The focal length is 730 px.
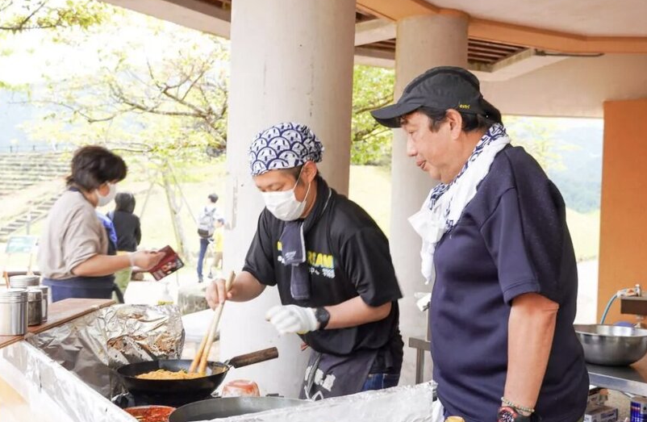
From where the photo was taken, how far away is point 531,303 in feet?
5.54

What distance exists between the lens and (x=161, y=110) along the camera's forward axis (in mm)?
11614

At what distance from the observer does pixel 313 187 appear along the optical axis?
240 centimetres

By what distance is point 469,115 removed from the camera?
1.85 meters

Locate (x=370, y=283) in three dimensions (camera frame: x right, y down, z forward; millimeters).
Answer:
(146, 225, 2248)

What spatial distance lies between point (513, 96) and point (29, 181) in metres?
18.2

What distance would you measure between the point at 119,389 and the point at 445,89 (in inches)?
50.6

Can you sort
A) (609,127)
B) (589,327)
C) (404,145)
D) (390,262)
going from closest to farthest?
(390,262) → (589,327) → (404,145) → (609,127)

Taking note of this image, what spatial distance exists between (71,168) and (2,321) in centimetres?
211

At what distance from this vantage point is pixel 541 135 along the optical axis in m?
19.1

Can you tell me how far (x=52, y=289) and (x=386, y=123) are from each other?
8.40ft

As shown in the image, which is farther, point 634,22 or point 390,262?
point 634,22

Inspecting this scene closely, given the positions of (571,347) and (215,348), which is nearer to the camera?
(571,347)

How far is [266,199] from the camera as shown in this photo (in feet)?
7.80

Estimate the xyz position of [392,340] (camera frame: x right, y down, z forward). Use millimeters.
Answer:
(231, 434, 2420)

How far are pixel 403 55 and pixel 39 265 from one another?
3375mm

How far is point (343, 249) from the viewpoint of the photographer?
7.57 feet

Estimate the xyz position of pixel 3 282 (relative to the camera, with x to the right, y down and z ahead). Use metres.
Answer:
(-4.31, 0.97, 9.83)

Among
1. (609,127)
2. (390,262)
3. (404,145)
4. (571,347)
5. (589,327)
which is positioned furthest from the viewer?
(609,127)

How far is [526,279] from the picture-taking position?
64.6 inches

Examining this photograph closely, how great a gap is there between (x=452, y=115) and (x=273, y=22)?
181 centimetres

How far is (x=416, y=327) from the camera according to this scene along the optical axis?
4.25m

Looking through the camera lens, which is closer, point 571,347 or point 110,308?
point 571,347
